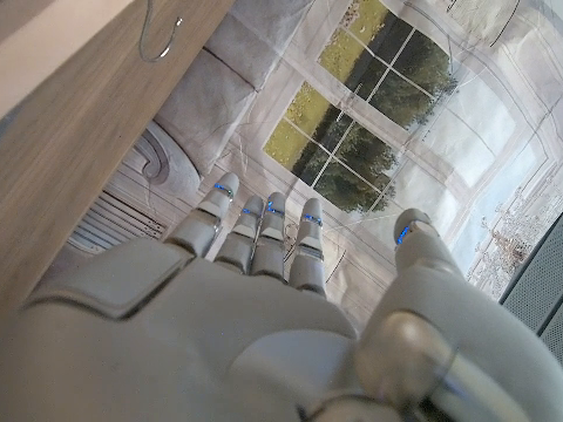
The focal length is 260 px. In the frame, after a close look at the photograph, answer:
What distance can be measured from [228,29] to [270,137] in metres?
0.20

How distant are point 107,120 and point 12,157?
0.407 feet

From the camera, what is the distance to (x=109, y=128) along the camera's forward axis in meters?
0.38

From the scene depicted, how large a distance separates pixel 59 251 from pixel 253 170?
0.38 m

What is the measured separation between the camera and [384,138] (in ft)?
1.73

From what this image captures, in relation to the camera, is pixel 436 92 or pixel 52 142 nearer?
pixel 52 142

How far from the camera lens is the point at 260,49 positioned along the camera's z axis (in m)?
0.51

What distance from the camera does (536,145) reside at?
570mm

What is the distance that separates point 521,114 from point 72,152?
2.612ft

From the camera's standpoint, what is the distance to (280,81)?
20.41 inches

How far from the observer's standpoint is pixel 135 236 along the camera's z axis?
520 mm

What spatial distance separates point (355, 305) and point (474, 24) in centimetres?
57.5

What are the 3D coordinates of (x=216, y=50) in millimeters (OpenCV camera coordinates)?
(-122, -278, 502)

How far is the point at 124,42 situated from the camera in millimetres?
301

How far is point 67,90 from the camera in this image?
0.27 meters

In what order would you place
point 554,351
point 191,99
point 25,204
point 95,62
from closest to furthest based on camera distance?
1. point 95,62
2. point 25,204
3. point 191,99
4. point 554,351

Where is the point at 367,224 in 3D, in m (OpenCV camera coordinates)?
(0.186, 0.027, 0.557)

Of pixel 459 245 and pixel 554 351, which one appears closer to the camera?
pixel 459 245

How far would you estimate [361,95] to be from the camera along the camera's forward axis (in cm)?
53.0

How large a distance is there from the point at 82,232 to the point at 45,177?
0.22m

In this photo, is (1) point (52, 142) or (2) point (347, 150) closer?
(1) point (52, 142)

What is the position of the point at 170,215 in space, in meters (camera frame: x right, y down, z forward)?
(-0.222, 0.008, 0.526)

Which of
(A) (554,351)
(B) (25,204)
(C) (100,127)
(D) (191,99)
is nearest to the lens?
(B) (25,204)
